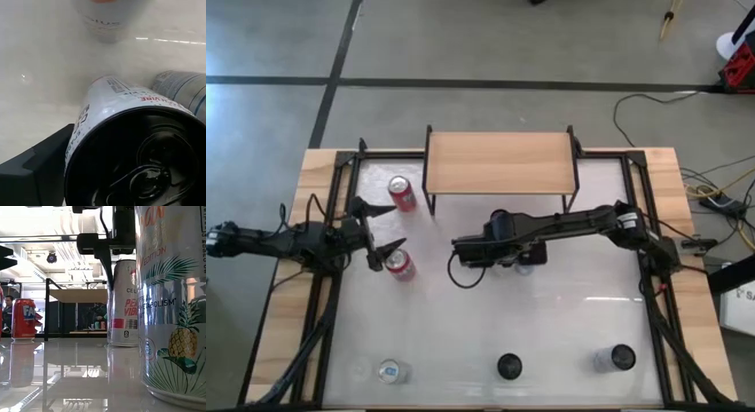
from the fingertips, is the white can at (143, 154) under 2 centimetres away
No
